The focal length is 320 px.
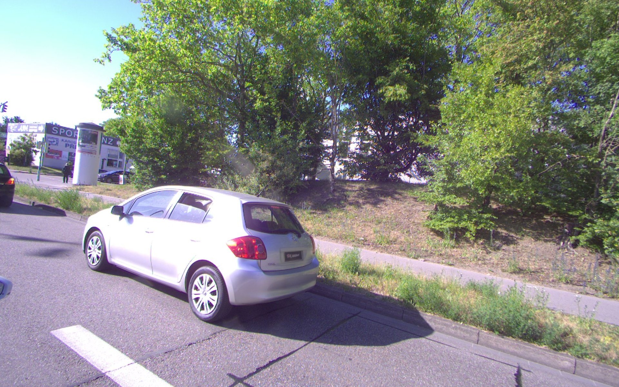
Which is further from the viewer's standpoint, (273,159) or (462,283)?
(273,159)

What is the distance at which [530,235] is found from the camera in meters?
9.38

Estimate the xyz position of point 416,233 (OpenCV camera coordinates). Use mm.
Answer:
(3430, 1002, 10375)

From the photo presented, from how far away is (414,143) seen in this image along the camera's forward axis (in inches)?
538

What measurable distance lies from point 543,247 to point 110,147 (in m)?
60.0

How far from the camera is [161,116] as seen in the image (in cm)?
1612

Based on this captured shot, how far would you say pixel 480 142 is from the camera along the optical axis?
343 inches

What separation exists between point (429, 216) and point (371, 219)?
2.01 meters

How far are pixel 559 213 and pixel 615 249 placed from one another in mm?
3293

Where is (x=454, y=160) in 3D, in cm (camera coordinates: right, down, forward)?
(440, -124, 975)

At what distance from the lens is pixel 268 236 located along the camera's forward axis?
371cm

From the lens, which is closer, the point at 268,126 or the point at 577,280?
the point at 577,280

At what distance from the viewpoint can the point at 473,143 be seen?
9.35 metres

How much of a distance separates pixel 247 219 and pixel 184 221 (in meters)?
1.26

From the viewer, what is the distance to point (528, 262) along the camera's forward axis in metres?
8.37

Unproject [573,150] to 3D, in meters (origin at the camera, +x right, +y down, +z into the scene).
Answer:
(7.93, -1.49, 9.63)

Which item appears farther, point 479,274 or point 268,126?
point 268,126

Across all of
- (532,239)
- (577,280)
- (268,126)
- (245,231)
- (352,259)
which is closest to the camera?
(245,231)

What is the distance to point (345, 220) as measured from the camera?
11.9 m

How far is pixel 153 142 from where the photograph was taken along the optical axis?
1655 centimetres

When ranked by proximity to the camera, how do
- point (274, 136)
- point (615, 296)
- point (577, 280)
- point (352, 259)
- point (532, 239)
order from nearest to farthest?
point (352, 259)
point (615, 296)
point (577, 280)
point (532, 239)
point (274, 136)

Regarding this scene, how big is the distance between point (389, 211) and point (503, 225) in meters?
3.75

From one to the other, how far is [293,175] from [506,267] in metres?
9.47
